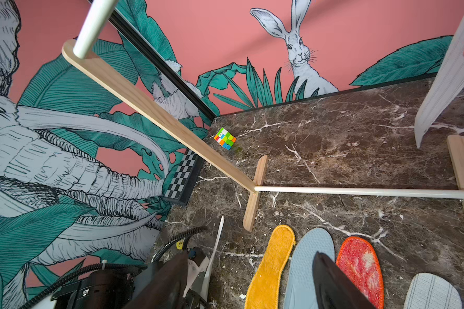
If I'm looking through this camera, how far away is the mustard yellow insole in centimetres? Round it. Number only.
38

Camera view: the mustard yellow insole left or right of the gripper?
right

